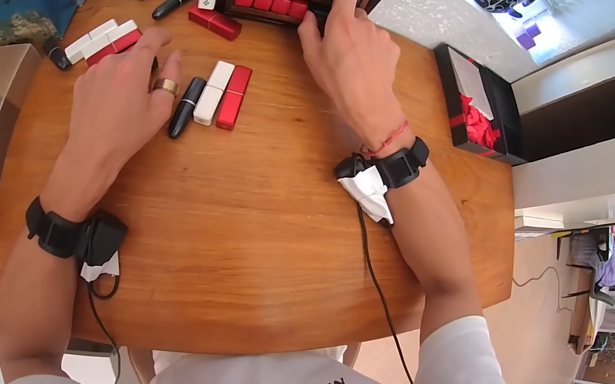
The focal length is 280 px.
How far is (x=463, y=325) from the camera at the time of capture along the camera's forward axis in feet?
0.76

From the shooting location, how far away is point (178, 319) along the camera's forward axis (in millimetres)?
245

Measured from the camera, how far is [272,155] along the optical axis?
308mm

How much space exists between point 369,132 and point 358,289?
18.9 cm

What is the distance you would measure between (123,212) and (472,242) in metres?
0.53

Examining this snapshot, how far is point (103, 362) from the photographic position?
0.34 metres

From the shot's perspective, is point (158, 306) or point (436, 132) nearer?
point (158, 306)

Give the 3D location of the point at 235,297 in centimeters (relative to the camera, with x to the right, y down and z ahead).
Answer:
(-7.5, 11.2, 27.1)

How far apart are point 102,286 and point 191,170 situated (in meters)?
0.16

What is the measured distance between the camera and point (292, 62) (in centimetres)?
33.3

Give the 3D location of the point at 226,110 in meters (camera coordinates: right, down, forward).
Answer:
(-0.084, -0.086, 0.274)

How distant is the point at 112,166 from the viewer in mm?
187

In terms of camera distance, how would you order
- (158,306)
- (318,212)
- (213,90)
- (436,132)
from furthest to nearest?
(436,132)
(318,212)
(213,90)
(158,306)

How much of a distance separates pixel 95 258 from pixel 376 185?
29.2 cm

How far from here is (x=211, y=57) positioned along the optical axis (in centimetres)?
30.0

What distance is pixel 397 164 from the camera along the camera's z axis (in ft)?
0.89

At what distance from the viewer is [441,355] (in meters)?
0.22

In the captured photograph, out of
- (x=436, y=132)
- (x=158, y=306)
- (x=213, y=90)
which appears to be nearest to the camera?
(x=158, y=306)

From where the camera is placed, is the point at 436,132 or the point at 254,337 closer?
the point at 254,337

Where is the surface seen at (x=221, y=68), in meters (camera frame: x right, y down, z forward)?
(-0.095, -0.140, 0.279)

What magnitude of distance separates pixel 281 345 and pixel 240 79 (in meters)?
0.30

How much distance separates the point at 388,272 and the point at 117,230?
1.028ft

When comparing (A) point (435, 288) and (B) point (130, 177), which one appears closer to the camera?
(B) point (130, 177)
